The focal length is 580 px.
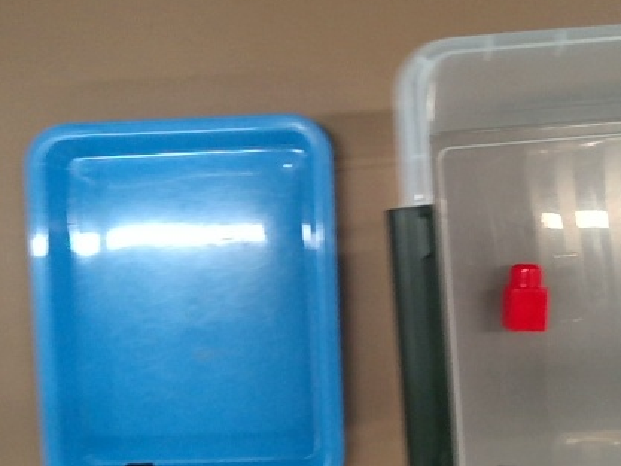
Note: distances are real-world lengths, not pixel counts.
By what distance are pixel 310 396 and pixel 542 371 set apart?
0.213m

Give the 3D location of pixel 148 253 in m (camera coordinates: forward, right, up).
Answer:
(0.537, -0.146, -0.020)

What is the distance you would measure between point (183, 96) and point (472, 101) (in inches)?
10.16

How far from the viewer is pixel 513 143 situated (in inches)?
19.99

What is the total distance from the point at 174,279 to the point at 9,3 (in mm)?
286

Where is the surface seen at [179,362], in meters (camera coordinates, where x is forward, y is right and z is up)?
(0.532, -0.119, -0.119)

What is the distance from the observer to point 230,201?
1.747 feet

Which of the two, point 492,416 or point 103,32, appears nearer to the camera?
point 492,416

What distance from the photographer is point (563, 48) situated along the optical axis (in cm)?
35.0

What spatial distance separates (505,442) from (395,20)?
39.5cm

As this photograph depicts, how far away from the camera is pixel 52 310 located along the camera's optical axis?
0.522 meters

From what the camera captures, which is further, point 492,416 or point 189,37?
point 189,37

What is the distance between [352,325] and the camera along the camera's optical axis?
52.0 cm

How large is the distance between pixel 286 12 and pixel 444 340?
34.4 centimetres

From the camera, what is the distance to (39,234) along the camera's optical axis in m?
0.521

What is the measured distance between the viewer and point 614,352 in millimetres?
494

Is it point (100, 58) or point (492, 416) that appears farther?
point (100, 58)

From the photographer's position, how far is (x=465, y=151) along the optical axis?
1.685 feet

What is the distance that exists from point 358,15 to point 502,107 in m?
0.160

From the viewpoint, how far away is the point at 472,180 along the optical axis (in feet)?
1.681

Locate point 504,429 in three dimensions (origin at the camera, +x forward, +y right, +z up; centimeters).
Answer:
(50.1, 17.7, -18.0)
